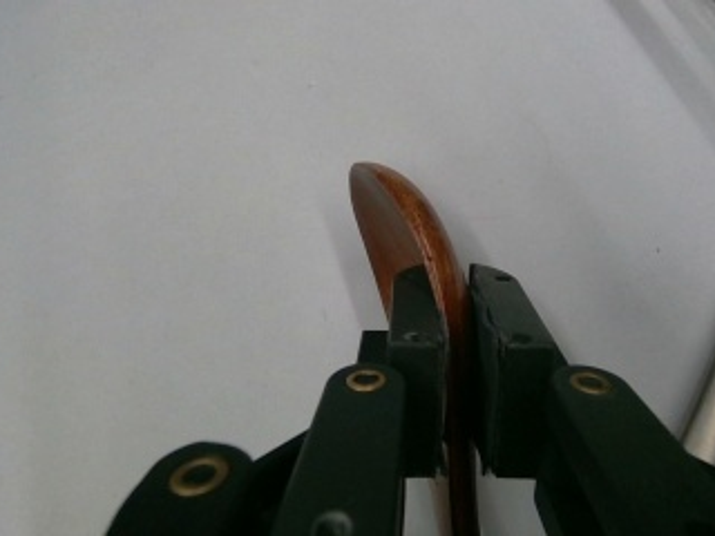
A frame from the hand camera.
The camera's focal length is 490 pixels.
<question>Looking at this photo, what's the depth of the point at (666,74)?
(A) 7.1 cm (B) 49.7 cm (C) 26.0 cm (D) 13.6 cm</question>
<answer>D</answer>
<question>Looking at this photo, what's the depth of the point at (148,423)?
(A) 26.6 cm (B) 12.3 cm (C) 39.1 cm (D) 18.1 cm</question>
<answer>B</answer>
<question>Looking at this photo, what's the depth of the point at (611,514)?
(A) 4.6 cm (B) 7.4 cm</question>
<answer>A</answer>
